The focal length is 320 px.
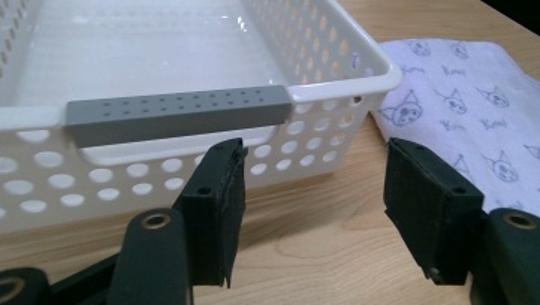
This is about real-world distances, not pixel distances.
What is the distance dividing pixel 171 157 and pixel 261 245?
66mm

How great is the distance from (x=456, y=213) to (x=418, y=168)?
1.5 cm

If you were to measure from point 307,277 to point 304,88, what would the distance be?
0.310 ft

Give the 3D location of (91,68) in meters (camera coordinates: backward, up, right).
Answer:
(-0.244, 0.064, -0.133)

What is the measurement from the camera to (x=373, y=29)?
1.227ft

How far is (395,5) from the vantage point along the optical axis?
1.443ft

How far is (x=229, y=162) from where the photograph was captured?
0.086m

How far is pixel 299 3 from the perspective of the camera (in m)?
0.237

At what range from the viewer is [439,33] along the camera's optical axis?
397mm

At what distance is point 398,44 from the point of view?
0.258 m

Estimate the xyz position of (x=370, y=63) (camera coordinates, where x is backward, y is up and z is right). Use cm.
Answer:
(-17.0, 4.8, 5.4)

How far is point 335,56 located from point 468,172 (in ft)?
0.358

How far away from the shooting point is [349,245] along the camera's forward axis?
17.9cm

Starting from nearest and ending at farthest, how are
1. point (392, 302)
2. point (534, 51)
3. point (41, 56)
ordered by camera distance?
point (392, 302) < point (41, 56) < point (534, 51)

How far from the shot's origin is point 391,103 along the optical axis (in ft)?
0.758

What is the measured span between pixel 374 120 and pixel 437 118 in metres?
0.050

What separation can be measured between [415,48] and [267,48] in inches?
5.06

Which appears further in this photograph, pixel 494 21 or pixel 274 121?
pixel 494 21

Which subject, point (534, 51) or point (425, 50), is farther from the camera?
point (534, 51)

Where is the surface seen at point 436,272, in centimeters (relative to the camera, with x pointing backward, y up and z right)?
(-7.5, -2.8, 3.9)

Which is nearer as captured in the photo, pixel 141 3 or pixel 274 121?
pixel 274 121

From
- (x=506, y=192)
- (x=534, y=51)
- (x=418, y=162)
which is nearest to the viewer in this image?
(x=418, y=162)

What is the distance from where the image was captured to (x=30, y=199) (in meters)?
0.139
